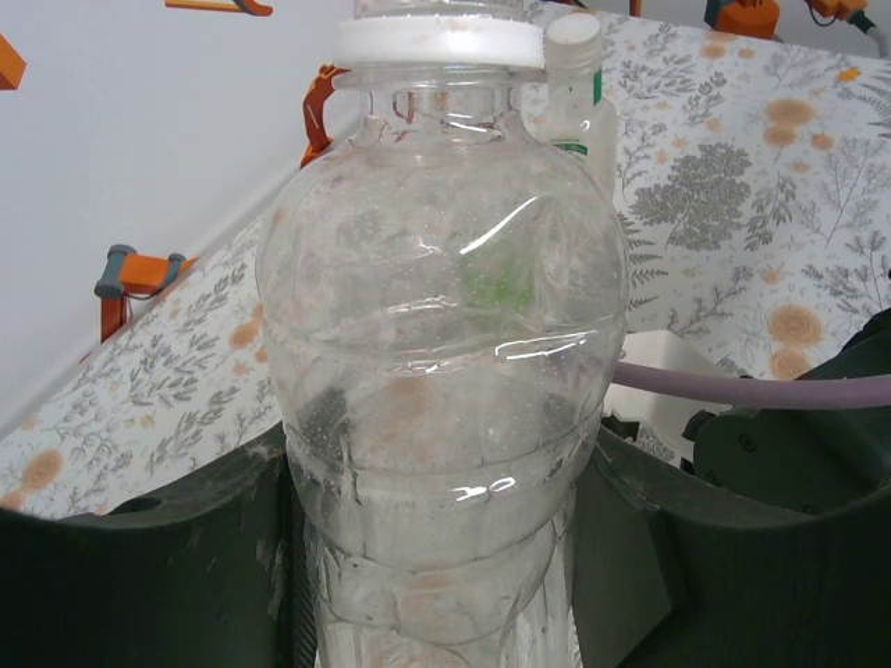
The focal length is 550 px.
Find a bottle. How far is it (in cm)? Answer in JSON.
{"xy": [443, 277], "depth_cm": 6.9}
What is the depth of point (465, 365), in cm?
7.0
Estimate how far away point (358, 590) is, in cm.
8.3
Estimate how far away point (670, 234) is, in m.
0.52
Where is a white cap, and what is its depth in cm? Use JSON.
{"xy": [412, 41], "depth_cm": 6.8}
